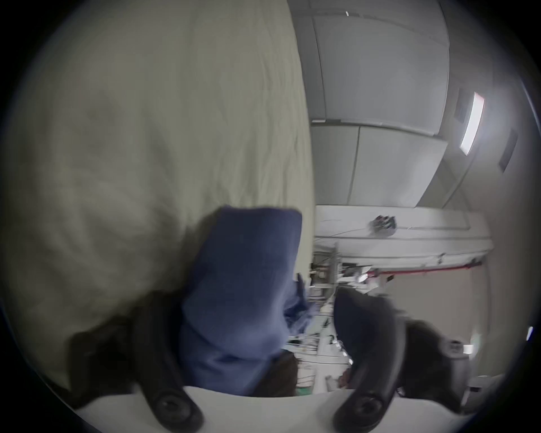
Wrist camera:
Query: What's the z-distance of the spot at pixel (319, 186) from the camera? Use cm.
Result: 193.8cm
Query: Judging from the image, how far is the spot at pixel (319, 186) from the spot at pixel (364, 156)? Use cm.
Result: 68.3cm
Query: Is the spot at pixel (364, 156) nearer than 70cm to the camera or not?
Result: no
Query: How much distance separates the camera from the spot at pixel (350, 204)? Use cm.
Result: 211.3cm
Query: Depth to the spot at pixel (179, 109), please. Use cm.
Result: 7.3cm
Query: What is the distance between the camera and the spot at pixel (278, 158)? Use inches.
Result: 11.5in
